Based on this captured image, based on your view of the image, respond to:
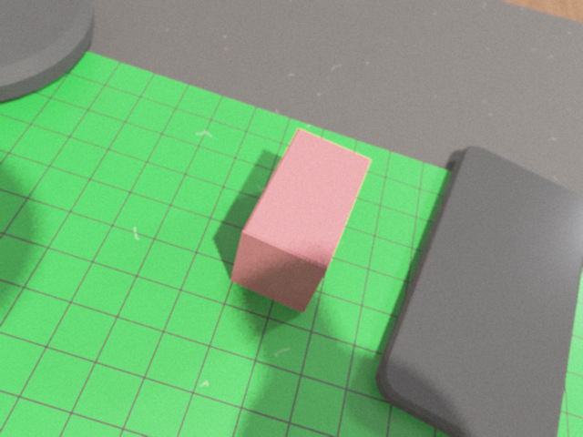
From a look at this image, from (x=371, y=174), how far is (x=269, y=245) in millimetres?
93

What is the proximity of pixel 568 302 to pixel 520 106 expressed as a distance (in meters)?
0.131

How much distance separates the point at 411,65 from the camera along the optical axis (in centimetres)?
31.0

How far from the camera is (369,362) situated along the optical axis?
0.203 metres

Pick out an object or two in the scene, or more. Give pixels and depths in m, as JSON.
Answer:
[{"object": "block", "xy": [299, 220], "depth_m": 0.185}]

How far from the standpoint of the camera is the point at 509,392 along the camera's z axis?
0.652 ft

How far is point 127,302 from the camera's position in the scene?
0.197 meters

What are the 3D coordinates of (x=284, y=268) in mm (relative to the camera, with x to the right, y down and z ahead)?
(-2, 17, 187)

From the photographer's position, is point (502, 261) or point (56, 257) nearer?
point (56, 257)

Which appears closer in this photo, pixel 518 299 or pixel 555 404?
pixel 555 404

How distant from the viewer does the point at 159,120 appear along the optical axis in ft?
0.809

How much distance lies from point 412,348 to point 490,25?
0.245 meters

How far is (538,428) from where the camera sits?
0.194 m

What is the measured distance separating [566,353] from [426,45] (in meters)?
0.195

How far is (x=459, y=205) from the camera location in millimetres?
244

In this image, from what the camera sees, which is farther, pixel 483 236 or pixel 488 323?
pixel 483 236

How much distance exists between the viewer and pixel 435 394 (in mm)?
193

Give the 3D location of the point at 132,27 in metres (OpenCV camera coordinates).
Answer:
(-0.083, -0.100, 0.280)
